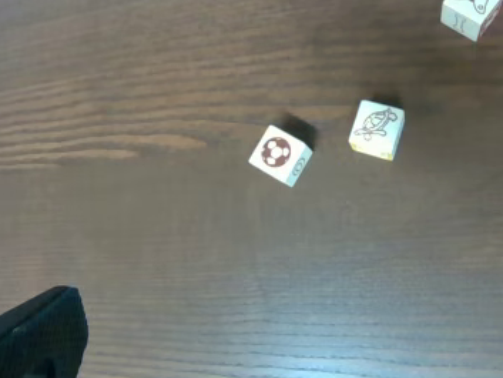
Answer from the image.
In the gripper's forward direction, the gap from the tips to the white block @ (281, 156) measures 21 cm.
